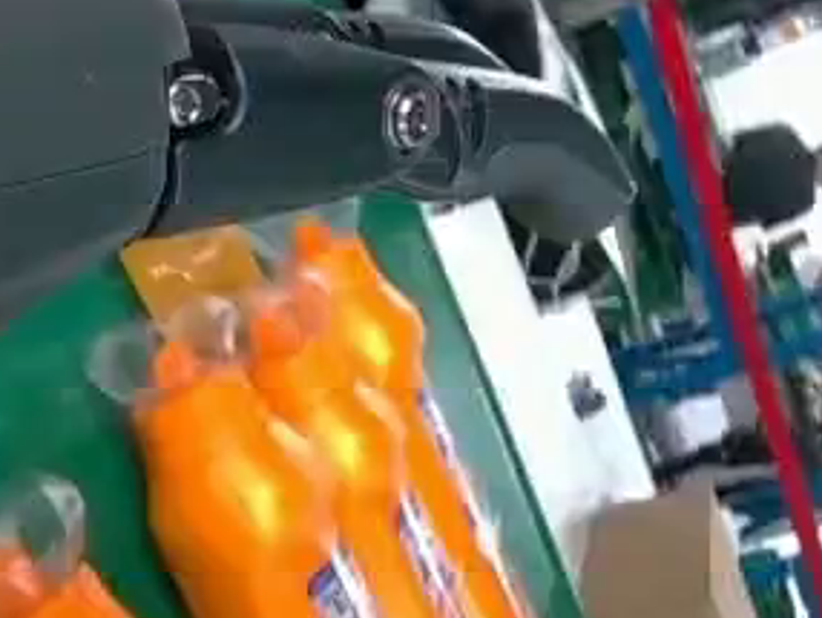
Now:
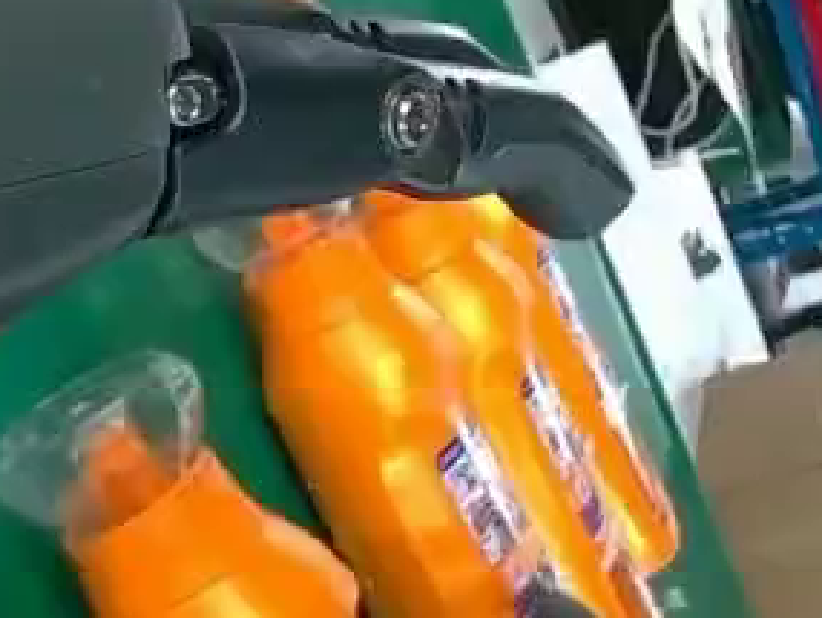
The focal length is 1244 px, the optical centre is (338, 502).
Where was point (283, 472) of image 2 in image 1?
[160, 594]
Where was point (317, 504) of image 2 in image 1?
out of view
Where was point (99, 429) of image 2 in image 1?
out of view
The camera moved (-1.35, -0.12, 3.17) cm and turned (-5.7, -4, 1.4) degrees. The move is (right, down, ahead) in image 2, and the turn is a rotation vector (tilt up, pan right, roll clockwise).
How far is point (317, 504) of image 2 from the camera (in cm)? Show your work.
Match in image 1: out of view, so can't triangulate
Estimated depth ~ 49.1 cm
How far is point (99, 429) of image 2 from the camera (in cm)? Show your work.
Match in image 1: out of view, so can't triangulate
Estimated depth ~ 34.1 cm
